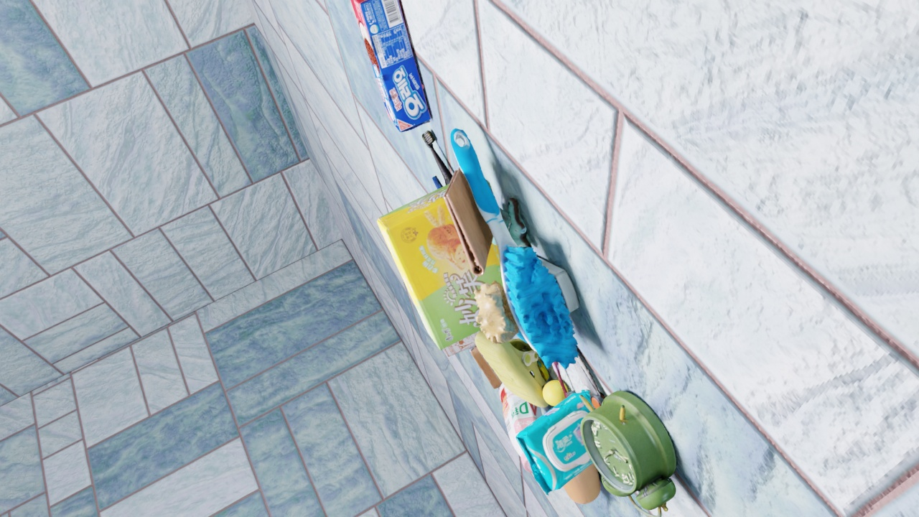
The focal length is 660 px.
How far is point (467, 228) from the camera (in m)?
0.825
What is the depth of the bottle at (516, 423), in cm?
115.1
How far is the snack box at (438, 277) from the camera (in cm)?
96.2
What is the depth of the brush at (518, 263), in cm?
81.5
